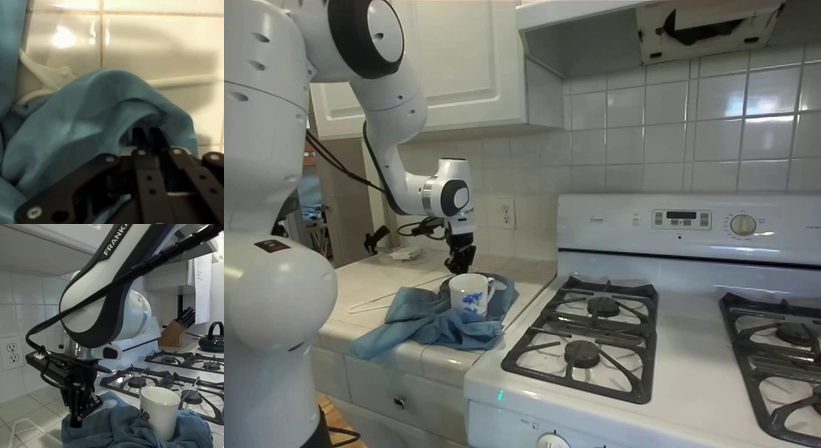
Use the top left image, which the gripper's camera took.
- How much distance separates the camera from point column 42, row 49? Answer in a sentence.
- It's roughly 0.173 m from the lens.
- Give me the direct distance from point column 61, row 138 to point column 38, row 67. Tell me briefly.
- Roughly 0.060 m in a straight line.
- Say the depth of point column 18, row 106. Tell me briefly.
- About 0.167 m from the camera.
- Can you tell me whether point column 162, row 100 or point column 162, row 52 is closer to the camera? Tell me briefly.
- Point column 162, row 100, I think.
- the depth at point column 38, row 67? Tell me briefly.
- 0.173 m or so.
